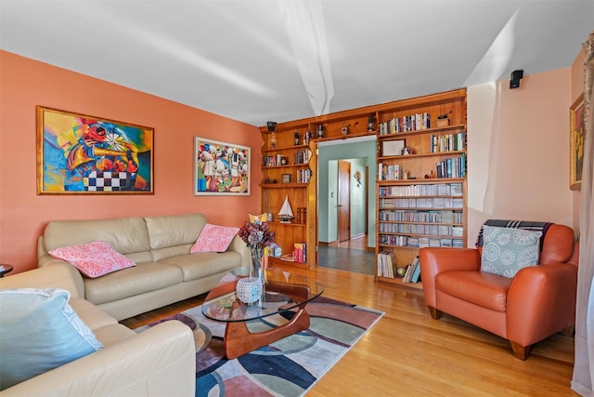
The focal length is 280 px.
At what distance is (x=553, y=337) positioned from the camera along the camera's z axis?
2326 millimetres

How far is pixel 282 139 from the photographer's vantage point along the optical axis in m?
5.00

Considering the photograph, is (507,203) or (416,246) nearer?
(507,203)

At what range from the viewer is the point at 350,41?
2236 millimetres

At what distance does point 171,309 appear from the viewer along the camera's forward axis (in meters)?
2.81

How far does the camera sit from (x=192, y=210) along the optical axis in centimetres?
398

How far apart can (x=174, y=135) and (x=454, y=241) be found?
3761 mm

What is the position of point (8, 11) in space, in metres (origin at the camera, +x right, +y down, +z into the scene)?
(-1.94, -1.26, 1.91)

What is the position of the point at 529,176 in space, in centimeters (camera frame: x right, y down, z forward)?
(237, -23, 288)

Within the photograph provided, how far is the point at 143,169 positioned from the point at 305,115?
2.42 metres

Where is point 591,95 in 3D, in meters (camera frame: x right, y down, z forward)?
(1.67, -0.59, 1.61)

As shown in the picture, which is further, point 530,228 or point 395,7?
point 530,228

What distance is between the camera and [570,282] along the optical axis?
6.71 ft

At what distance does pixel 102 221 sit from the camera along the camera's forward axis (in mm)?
2859

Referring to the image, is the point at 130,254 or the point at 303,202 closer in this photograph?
the point at 130,254

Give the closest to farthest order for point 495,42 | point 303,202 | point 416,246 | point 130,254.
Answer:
point 495,42
point 130,254
point 416,246
point 303,202

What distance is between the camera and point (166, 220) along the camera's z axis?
3385 millimetres

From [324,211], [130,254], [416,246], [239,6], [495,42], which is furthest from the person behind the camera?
[324,211]

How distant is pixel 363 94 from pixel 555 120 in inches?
75.1

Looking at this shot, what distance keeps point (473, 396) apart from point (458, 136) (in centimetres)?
266

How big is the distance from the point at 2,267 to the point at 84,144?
1.31 meters

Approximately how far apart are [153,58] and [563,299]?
3802 millimetres

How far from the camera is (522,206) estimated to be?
2912 mm
